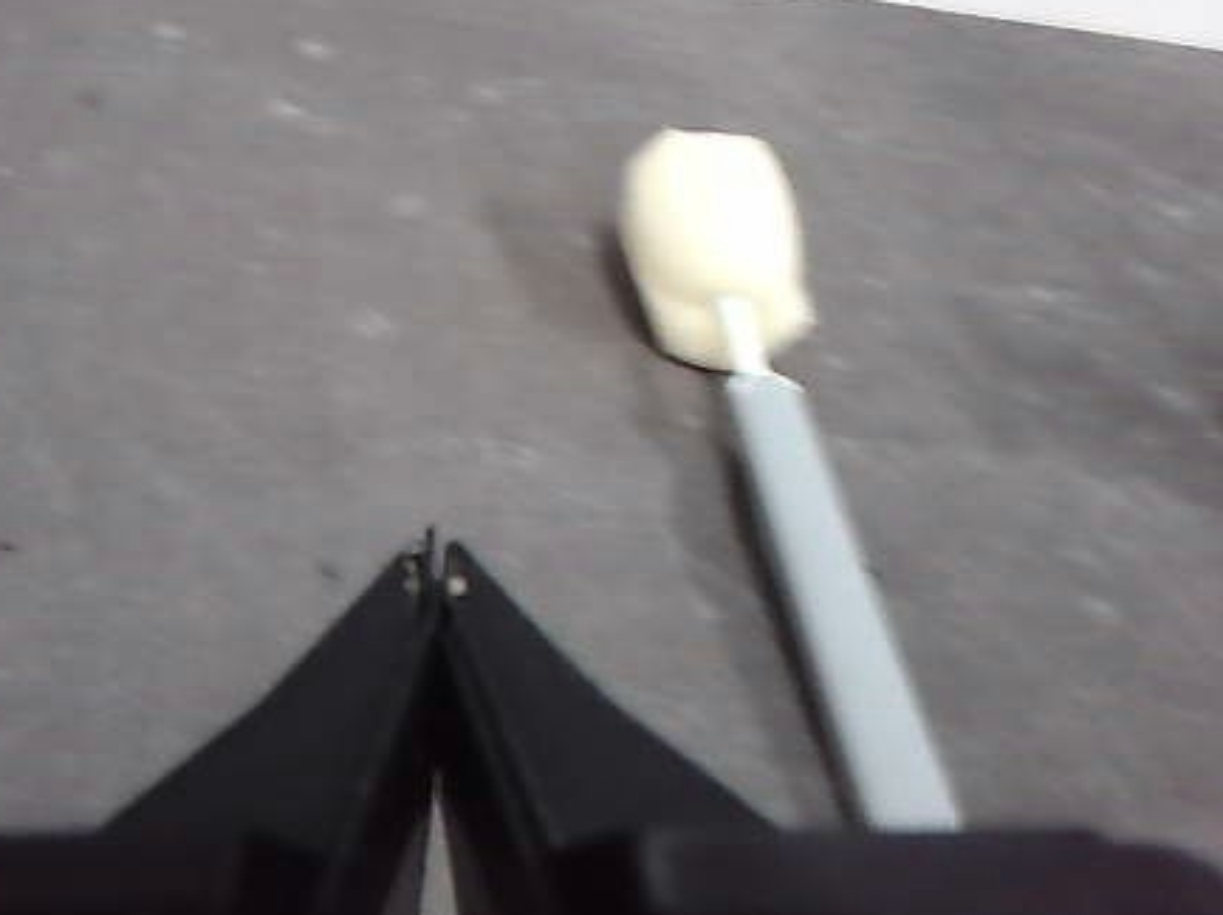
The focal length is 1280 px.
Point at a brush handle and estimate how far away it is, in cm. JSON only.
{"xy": [874, 718], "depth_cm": 27.9}
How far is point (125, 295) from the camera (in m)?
0.376
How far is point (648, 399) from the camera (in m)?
0.386
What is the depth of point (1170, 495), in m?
0.398
